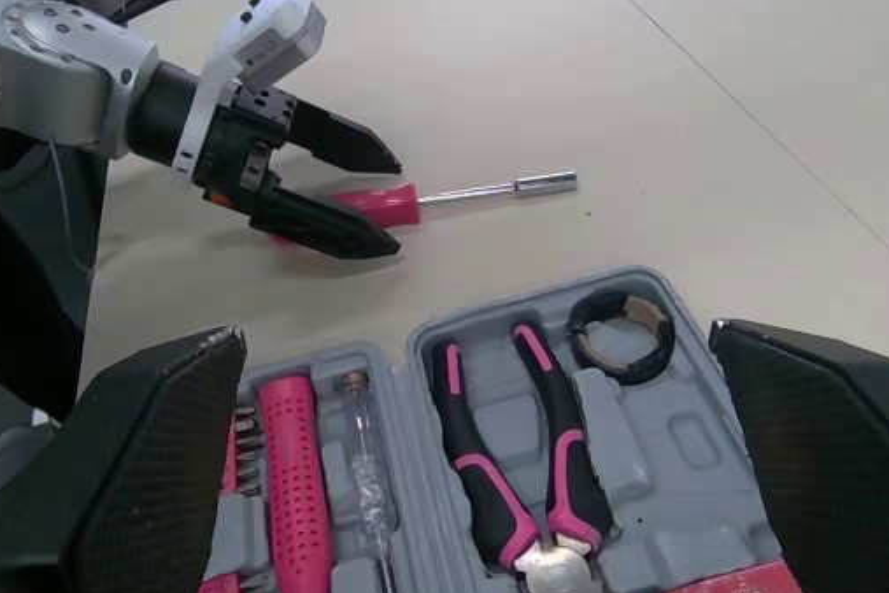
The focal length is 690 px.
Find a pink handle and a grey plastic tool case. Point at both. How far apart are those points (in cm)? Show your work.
Pink handle: pixel (297, 493), depth ≈ 26.4 cm
Grey plastic tool case: pixel (663, 435), depth ≈ 26.7 cm
Gap in the image plane ≈ 14.3 cm
Depth gap = 26.7 - 26.4 = 0.3 cm
Total distance = √(gap in the image plane² + depth gap²) = √(14.3² + 0.3²) = 14.3 cm
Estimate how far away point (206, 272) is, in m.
0.39
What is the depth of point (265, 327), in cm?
35.1
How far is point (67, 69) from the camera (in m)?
0.31
